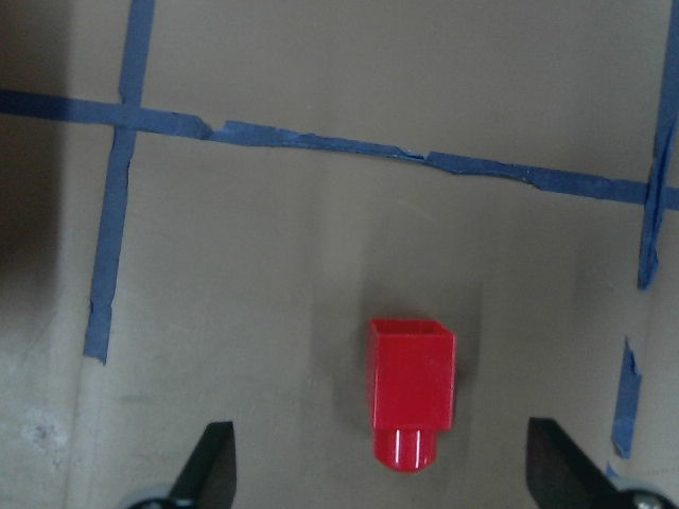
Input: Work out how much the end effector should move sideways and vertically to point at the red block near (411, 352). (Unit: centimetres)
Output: 1.4 centimetres to the right / 1.7 centimetres up
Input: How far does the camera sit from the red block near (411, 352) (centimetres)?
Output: 18.7 centimetres
